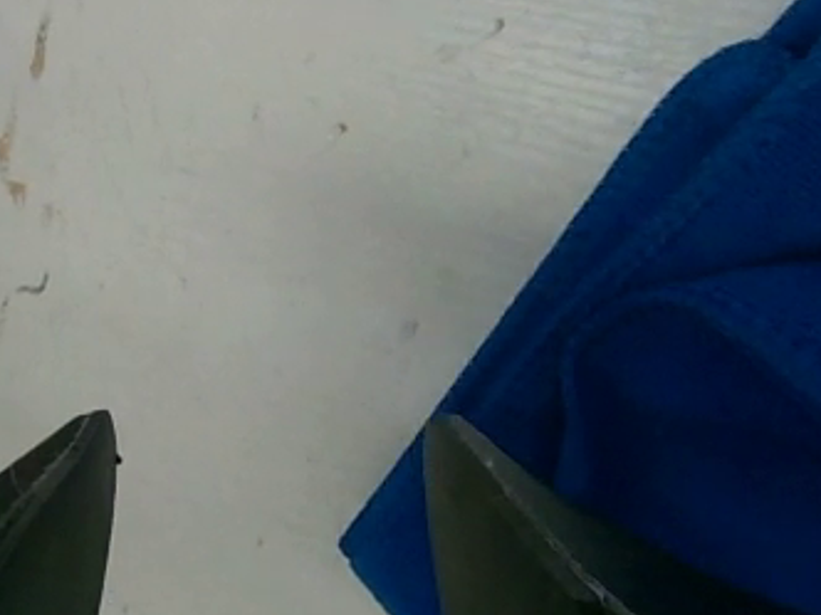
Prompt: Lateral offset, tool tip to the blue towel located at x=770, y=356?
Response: 7.0 cm right

